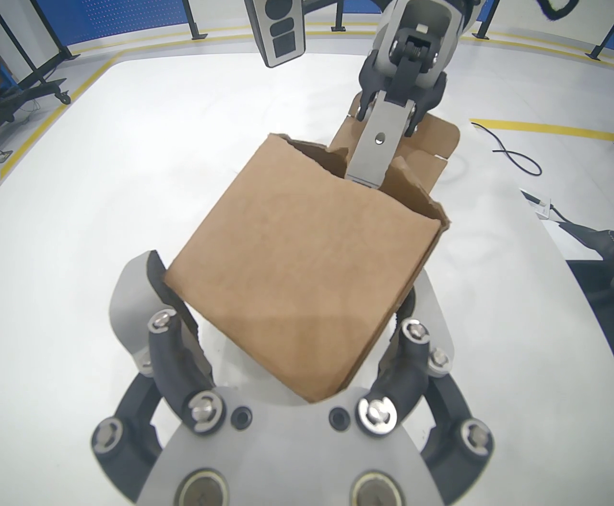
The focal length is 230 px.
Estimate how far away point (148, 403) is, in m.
0.076
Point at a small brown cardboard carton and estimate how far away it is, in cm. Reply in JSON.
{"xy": [303, 260], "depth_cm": 9.7}
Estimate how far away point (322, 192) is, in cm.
11.4
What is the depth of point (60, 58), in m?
2.152
